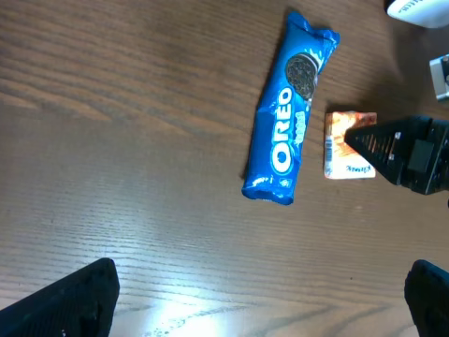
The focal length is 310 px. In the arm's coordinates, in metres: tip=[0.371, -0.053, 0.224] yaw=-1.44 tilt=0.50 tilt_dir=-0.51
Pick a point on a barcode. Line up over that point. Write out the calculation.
Barcode: pixel (327, 139)
Going straight down, the gripper lands at: (190, 188)
Offset right in the picture ≈ 0.150 m
Offset up in the picture ≈ 0.054 m
Picture right, in the arm's axes = (cos(yaw), sin(yaw)) = (cos(-1.44), sin(-1.44)) = (0.130, -0.991)
Picture up, in the arm's axes = (-sin(yaw), cos(yaw)) = (0.991, 0.130)
Move = offset right × picture right + offset up × picture up = 0.150 × (0.130, -0.991) + 0.054 × (0.991, 0.130) = (0.073, -0.142) m
Target = tip + move = (0.371, -0.053) + (0.073, -0.142) = (0.444, -0.195) m
Length of the move = √(0.073² + (-0.142)²) = 0.160 m
Lined up before moving (within 0.02 m)? 0.160 ≥ 0.02, so no
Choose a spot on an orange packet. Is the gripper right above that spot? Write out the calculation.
Orange packet: pixel (346, 165)
Going straight down, the gripper lands at: (190, 188)
Offset right in the picture ≈ 0.167 m
Offset up in the picture ≈ 0.025 m
Picture right, in the arm's axes = (cos(yaw), sin(yaw)) = (cos(-1.44), sin(-1.44)) = (0.130, -0.991)
Picture up, in the arm's axes = (-sin(yaw), cos(yaw)) = (0.991, 0.130)
Move = offset right × picture right + offset up × picture up = 0.167 × (0.130, -0.991) + 0.025 × (0.991, 0.130) = (0.046, -0.162) m
Target = tip + move = (0.371, -0.053) + (0.046, -0.162) = (0.417, -0.215) m
Length of the move = √(0.046² + (-0.162)²) = 0.168 m
Lined up (within 0.02 m)? 0.168 ≥ 0.02, so no
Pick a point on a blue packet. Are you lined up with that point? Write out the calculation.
Blue packet: pixel (311, 43)
Going straight down, the gripper lands at: (190, 188)
Offset right in the picture ≈ 0.119 m
Offset up in the picture ≈ 0.151 m
Picture right, in the arm's axes = (cos(yaw), sin(yaw)) = (cos(-1.44), sin(-1.44)) = (0.130, -0.991)
Picture up, in the arm's axes = (-sin(yaw), cos(yaw)) = (0.991, 0.130)
Move = offset right × picture right + offset up × picture up = 0.119 × (0.130, -0.991) + 0.151 × (0.991, 0.130) = (0.165, -0.098) m
Target = tip + move = (0.371, -0.053) + (0.165, -0.098) = (0.536, -0.151) m
Length of the move = √(0.165² + (-0.098)²) = 0.192 m
Lined up (within 0.02 m)? 0.192 ≥ 0.02, so no
